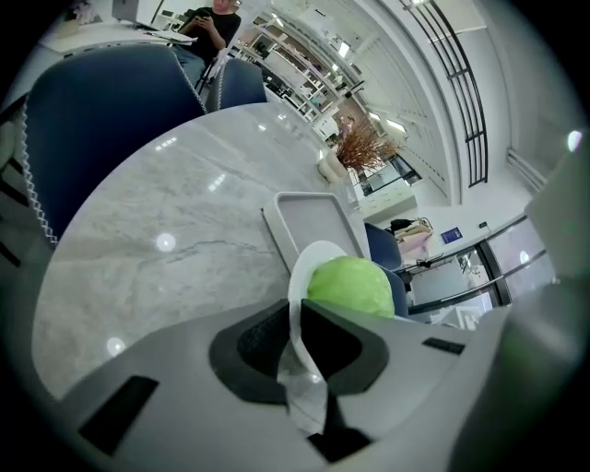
- camera to the spot at (383, 182) distance pls
Reply in plain English.
- The spot at (383, 182) sits about 4455mm away.
- camera to the spot at (347, 142) distance pls
Reply in plain English.
- Estimated at 366mm.
- From where this photo was taken, how far away is the spot at (330, 241)? Reply in plain English.
- 301mm from the camera.
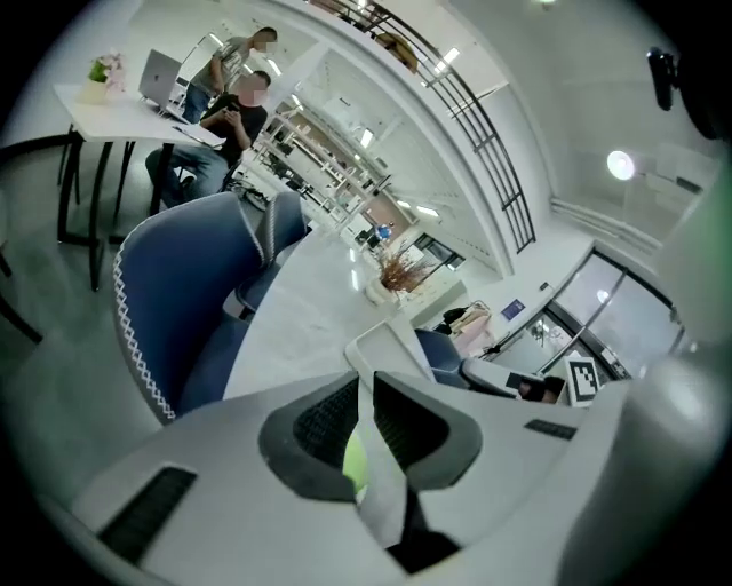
- camera to the spot at (237, 173) distance pls
Reply in plain English.
- The spot at (237, 173) sits about 2240mm away.
- camera to the spot at (520, 268) distance pls
Reply in plain English.
- Estimated at 3156mm.
- From where this photo was taken, how far away is the spot at (237, 386)? Reply in plain English.
- 163mm from the camera.
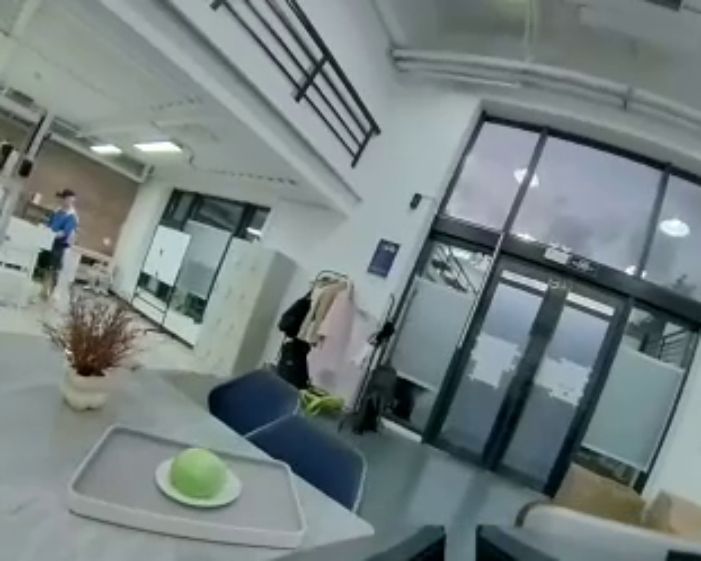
- camera to the vegetable near (197, 469) distance pls
Reply in plain English.
- The vegetable near (197, 469) sits about 519mm away.
- camera to the spot at (668, 440) distance pls
Reply in plain English.
- Estimated at 2218mm.
- From where this photo was taken, how far away is the spot at (569, 116)? Reply in plain English.
- 3634mm from the camera.
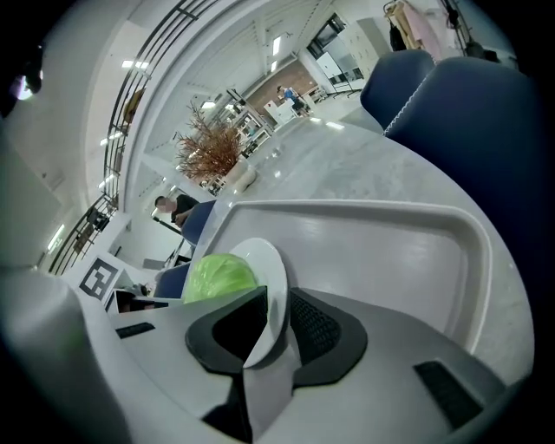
- camera to the spot at (352, 129) distance pls
Reply in plain English.
- The spot at (352, 129) sits about 212mm away.
- camera to the spot at (349, 264) distance pls
Reply in plain English.
- Estimated at 92mm.
- From where this photo was taken, how far away is the spot at (251, 190)? Reply in plain English.
- 395mm from the camera.
